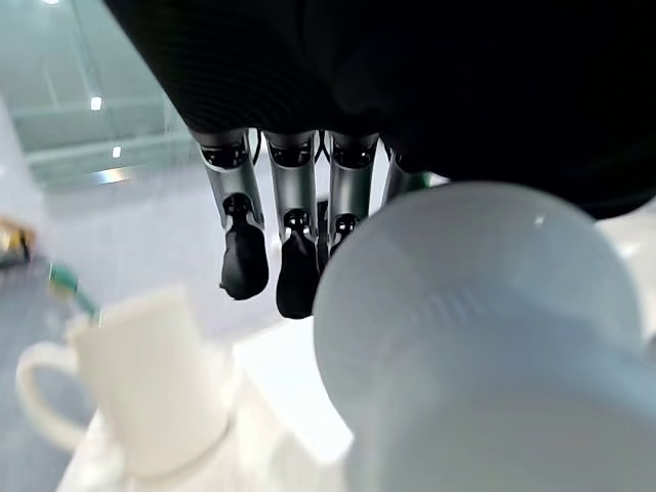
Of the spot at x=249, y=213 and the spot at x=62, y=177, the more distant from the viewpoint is the spot at x=62, y=177.
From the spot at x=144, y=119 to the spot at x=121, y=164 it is 7.8 centimetres.
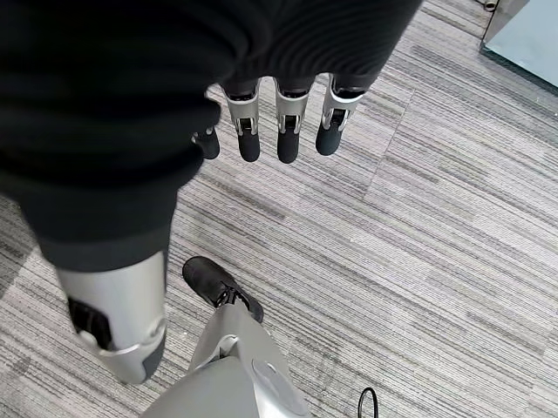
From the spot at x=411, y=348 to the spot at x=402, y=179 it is 33.1 centimetres.
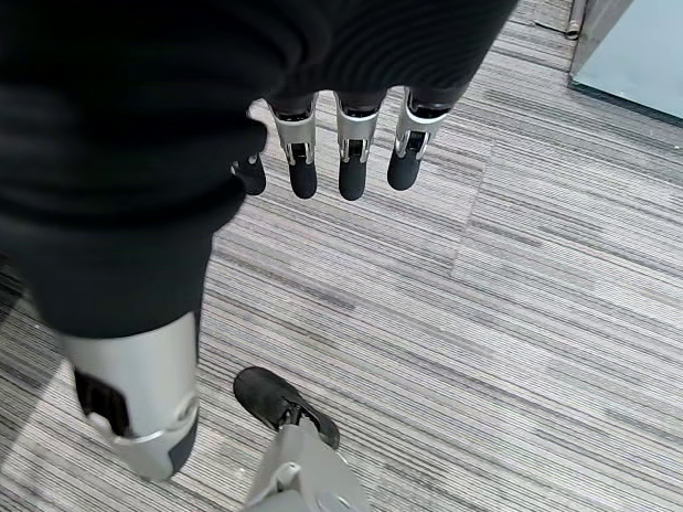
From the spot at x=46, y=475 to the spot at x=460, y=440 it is 61.4 centimetres.
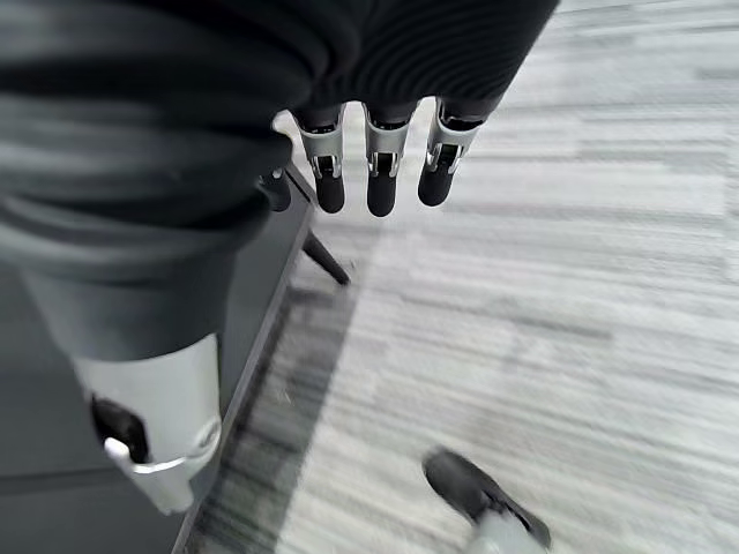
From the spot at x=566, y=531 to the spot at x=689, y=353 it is 30.3 centimetres.
